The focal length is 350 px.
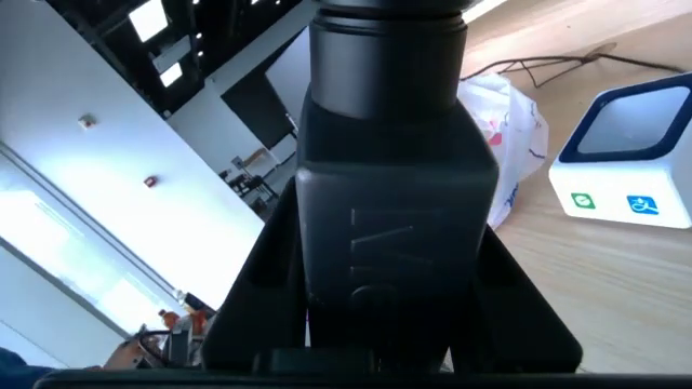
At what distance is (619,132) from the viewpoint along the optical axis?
0.956 ft

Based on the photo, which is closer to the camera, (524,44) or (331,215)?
(331,215)

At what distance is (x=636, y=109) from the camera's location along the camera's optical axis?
0.963 feet

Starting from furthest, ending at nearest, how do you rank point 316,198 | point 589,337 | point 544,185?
point 544,185
point 589,337
point 316,198

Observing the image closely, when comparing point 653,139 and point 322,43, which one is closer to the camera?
point 322,43

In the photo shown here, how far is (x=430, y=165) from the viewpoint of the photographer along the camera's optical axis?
6.0cm

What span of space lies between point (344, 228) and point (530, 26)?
0.773 meters

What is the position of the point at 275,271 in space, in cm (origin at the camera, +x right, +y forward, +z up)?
(-1.6, 8.2, -1.8)

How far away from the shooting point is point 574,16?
593 millimetres

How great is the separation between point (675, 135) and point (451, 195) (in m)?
0.287

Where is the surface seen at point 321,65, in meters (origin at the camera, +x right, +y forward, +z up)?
(-0.004, 0.068, 0.025)

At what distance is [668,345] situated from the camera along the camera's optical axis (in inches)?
8.77

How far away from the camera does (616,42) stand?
531mm

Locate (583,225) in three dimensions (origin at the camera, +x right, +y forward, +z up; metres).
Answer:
(0.225, 0.329, -0.028)

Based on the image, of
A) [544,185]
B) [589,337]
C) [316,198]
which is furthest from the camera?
[544,185]

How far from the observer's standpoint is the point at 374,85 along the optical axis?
0.065 meters

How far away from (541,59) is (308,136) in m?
0.769

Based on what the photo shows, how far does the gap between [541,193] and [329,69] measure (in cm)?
40.1

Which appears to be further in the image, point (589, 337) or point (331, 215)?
point (589, 337)

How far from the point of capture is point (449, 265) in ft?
0.233

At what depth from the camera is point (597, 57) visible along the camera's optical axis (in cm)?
53.6

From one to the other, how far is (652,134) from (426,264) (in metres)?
0.298
